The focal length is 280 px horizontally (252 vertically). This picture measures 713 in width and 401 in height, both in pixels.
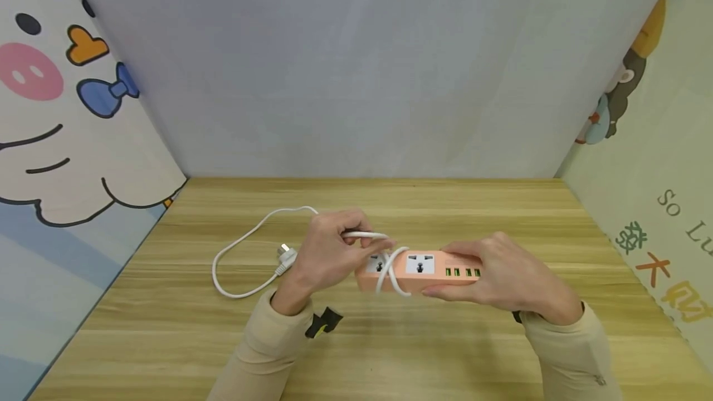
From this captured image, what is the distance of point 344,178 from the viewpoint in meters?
0.775

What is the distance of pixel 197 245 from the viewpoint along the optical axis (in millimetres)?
619

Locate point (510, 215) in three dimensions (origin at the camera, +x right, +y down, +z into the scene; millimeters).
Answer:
(347, 36, 663)

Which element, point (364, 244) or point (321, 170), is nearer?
point (364, 244)

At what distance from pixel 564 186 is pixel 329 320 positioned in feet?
2.324

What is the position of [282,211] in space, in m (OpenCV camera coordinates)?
(-0.173, 0.023, 0.619)

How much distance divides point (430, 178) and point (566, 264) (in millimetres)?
363

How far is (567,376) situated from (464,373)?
6.48 inches

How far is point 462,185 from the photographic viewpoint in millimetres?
743

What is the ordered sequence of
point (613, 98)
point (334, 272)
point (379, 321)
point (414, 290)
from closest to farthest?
point (334, 272)
point (414, 290)
point (379, 321)
point (613, 98)

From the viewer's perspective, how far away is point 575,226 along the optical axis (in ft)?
2.081

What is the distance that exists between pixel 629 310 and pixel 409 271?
45.5 centimetres

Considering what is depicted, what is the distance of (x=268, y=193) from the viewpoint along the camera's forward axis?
73.0 cm

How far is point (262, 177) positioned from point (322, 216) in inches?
20.45

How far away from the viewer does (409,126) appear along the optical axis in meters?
0.675

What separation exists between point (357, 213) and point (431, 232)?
0.348 m

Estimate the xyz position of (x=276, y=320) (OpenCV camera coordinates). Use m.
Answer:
(-0.090, 0.140, 0.303)

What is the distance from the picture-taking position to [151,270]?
576 millimetres

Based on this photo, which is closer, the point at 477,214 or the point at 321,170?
the point at 477,214

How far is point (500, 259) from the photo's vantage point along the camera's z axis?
11.64 inches

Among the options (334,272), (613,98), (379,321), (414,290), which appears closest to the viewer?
(334,272)

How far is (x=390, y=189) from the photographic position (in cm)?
73.7
